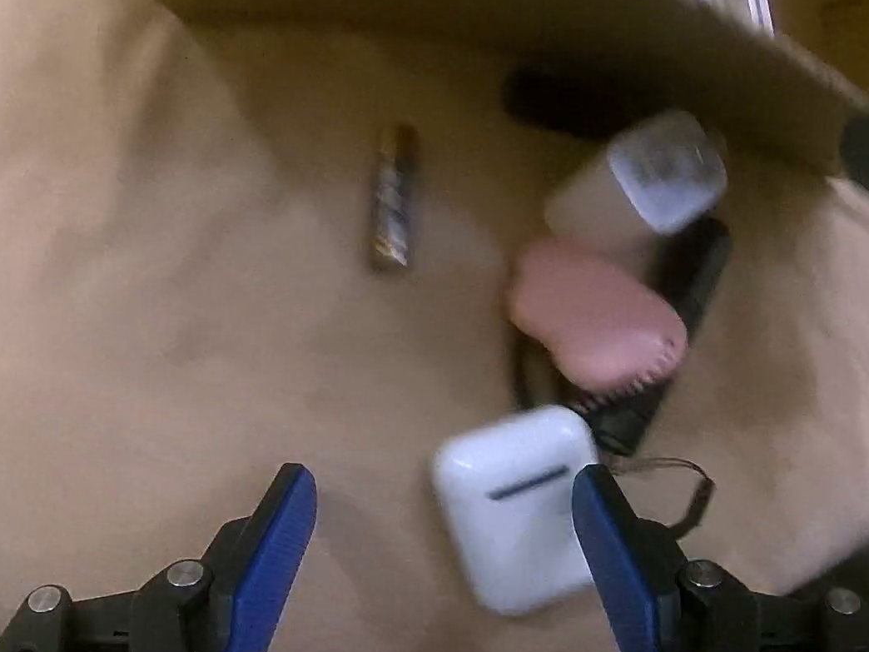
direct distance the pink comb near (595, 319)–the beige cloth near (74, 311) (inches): 5.8
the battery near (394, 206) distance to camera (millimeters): 138
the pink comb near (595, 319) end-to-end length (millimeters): 52
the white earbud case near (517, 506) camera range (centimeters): 12.3
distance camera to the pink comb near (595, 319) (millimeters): 134
